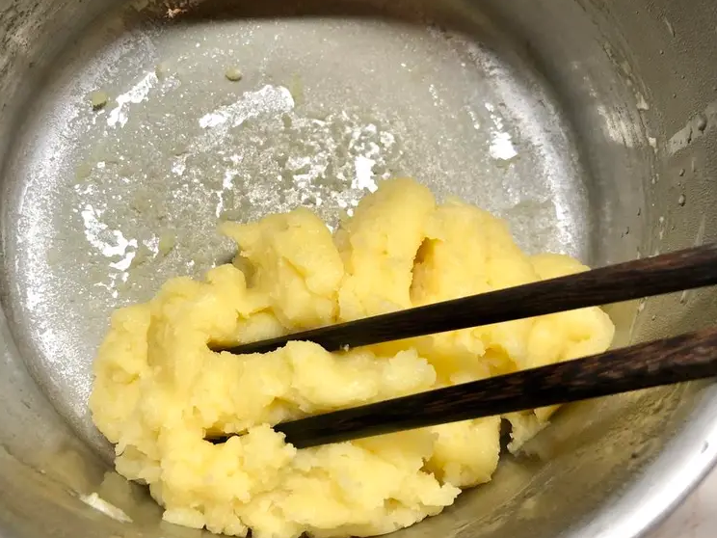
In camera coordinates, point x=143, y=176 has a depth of 29.1 cm.
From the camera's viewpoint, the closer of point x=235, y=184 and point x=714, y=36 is point x=714, y=36.
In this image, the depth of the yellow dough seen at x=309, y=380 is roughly 22.6 cm.
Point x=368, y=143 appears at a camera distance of 29.5 cm.
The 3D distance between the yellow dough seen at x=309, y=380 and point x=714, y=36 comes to 11.7 cm.
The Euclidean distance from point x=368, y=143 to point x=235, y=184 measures 3.9 cm.
